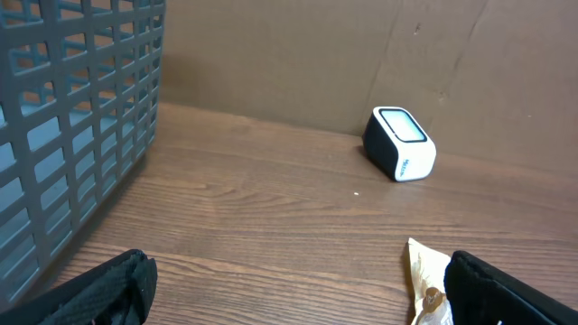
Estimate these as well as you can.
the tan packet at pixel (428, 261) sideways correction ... right 14.3 cm
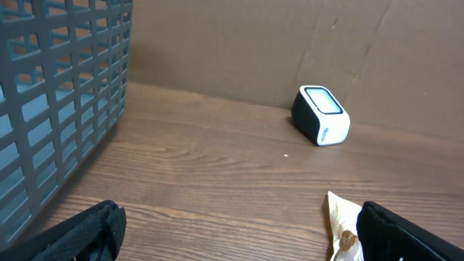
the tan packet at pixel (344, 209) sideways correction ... right 14.2 cm
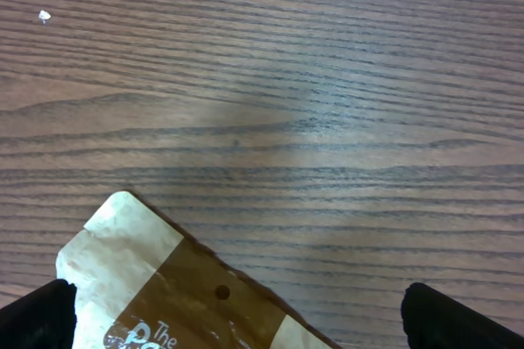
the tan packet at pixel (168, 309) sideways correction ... left 3.9 cm
